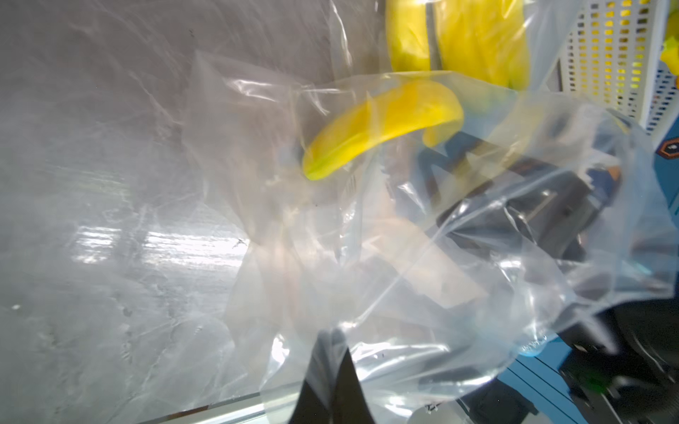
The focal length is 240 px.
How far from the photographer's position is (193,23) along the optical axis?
143 millimetres

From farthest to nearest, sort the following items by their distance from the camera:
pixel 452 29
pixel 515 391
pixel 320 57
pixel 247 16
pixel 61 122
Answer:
pixel 515 391 → pixel 452 29 → pixel 320 57 → pixel 247 16 → pixel 61 122

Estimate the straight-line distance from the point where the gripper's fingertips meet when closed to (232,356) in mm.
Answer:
184

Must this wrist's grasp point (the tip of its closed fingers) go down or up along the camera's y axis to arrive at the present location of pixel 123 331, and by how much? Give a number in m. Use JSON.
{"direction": "down", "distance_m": 0.035}

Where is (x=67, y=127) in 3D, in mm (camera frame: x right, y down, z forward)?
(-145, -41, 130)

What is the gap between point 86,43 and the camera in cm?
12.4

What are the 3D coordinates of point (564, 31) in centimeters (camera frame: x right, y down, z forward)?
(31.5, -22.3, 32.1)

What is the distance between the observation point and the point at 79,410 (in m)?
0.176

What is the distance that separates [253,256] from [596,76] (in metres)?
0.500

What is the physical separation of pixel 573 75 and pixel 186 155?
1.713 ft

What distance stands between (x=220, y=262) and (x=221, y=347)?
0.083 m

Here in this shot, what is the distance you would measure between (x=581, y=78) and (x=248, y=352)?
55.8 centimetres

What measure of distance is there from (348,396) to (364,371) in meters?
0.130

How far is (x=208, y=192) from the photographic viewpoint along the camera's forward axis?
0.573ft

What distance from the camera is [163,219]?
0.545 feet

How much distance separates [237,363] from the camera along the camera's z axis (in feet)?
0.766

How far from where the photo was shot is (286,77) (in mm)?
177

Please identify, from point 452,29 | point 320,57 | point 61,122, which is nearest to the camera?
point 61,122

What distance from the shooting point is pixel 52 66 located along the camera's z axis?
12.1cm

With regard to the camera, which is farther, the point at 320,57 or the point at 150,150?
the point at 320,57

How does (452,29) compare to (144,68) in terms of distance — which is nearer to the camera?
(144,68)

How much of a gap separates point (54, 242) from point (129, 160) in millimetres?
61

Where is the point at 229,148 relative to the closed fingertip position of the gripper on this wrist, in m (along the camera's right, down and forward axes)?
(-0.074, -0.091, 0.076)

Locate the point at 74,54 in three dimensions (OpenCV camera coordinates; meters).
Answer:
(-0.134, -0.075, 0.123)

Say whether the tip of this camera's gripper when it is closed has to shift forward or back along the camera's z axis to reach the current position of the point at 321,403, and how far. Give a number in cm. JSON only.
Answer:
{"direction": "back", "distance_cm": 3.3}

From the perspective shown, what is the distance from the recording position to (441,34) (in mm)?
206

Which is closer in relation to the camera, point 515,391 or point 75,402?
point 75,402
